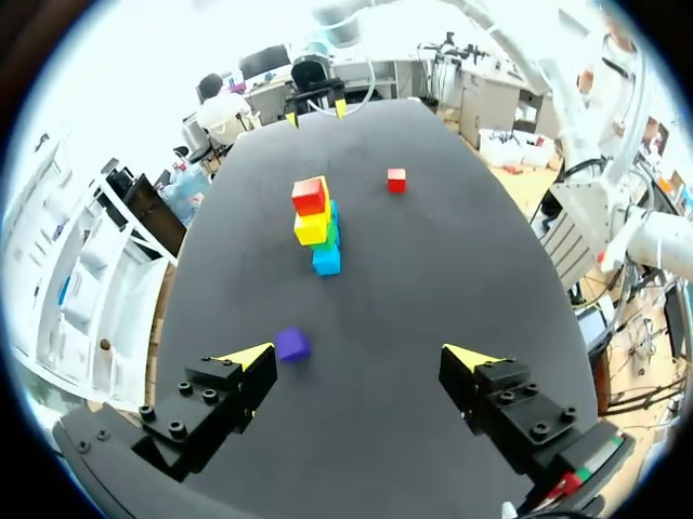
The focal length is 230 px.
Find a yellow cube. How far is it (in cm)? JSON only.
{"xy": [309, 227], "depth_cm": 24.4}
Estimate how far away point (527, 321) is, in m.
0.23
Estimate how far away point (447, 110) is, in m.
2.19
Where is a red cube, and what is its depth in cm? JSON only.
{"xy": [309, 194], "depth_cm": 22.7}
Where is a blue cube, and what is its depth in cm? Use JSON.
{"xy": [326, 260], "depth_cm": 28.7}
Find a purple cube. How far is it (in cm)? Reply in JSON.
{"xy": [292, 345], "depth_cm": 23.3}
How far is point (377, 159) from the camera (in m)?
0.45
